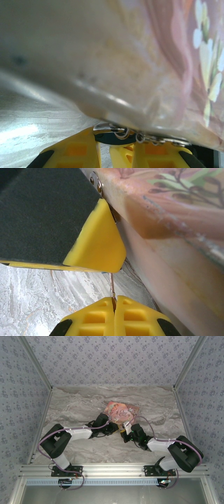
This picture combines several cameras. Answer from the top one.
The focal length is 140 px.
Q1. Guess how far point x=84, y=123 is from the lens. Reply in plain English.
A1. Roughly 6.1 inches from the viewpoint.

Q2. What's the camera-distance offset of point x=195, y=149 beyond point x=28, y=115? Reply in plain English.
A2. Something like 1.0 inches.

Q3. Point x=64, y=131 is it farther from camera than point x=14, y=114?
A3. yes

